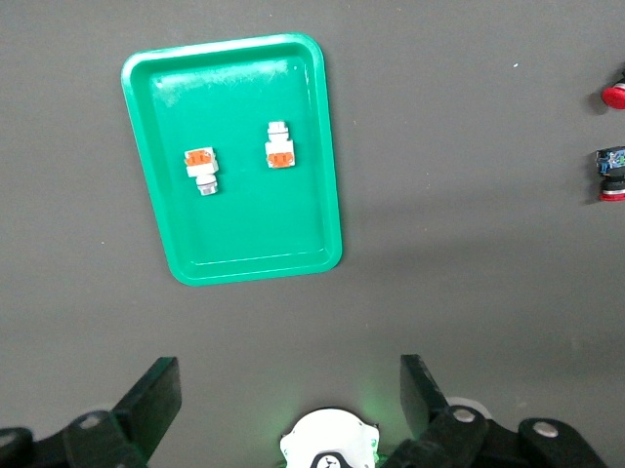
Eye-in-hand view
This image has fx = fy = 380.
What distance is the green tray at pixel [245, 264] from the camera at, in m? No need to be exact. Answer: Roughly 0.59 m from the viewpoint.
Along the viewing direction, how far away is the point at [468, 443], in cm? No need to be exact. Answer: Approximately 9 cm.
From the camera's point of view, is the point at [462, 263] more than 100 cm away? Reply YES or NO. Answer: NO
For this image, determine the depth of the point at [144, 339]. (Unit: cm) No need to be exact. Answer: 64 cm, roughly.
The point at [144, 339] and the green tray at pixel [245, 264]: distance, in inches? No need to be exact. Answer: Estimated: 9 in.
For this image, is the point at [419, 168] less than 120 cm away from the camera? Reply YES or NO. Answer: YES
